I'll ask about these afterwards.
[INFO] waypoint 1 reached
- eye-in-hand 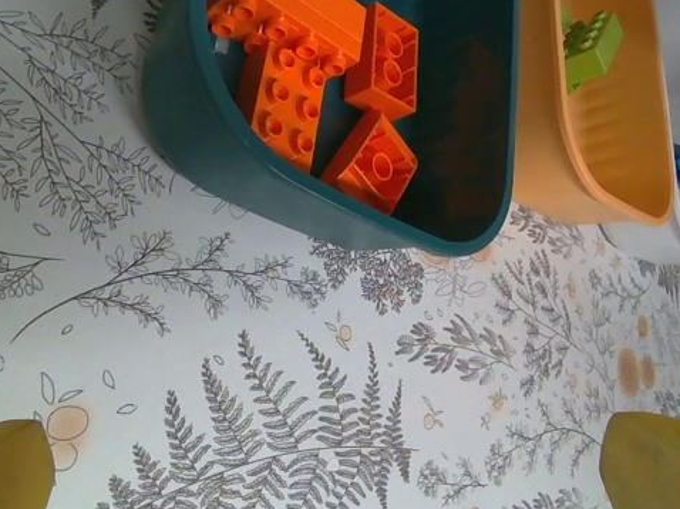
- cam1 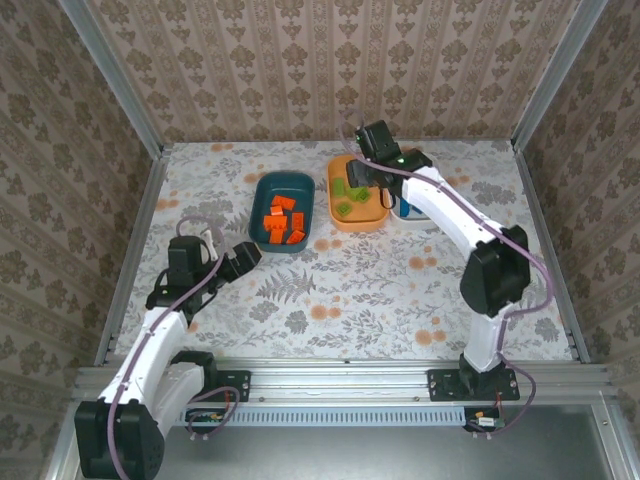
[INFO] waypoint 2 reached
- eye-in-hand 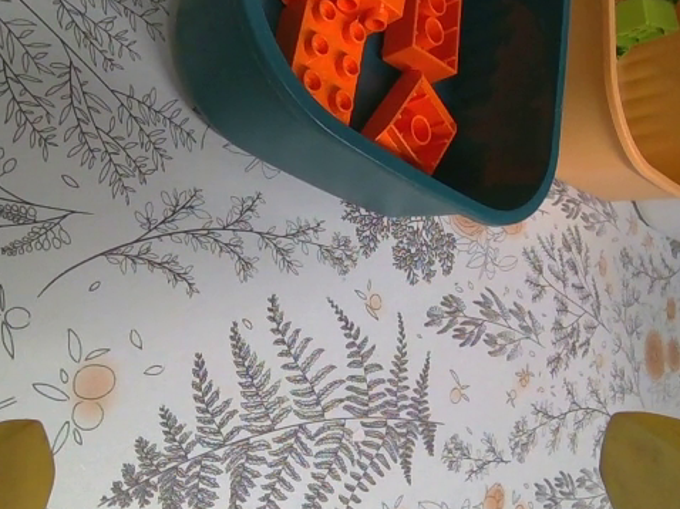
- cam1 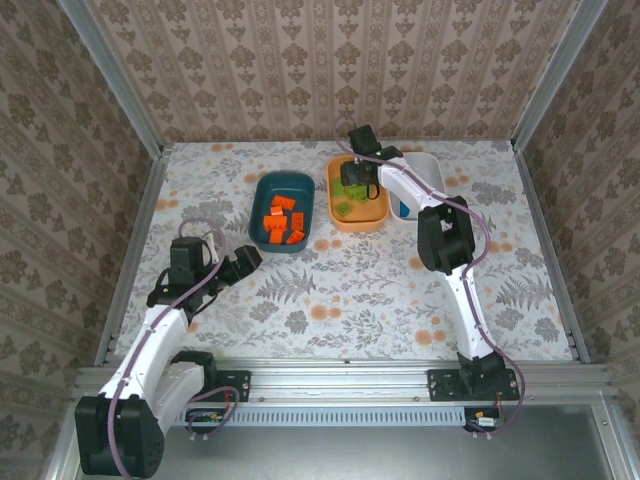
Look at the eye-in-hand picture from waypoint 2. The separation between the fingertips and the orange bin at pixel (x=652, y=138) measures 41.3 centimeters.
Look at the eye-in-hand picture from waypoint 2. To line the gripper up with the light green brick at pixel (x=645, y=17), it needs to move 19.9 centimeters right.
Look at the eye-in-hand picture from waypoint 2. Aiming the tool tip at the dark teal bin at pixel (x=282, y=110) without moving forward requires 1.1 centimeters left and 3.7 centimeters up.
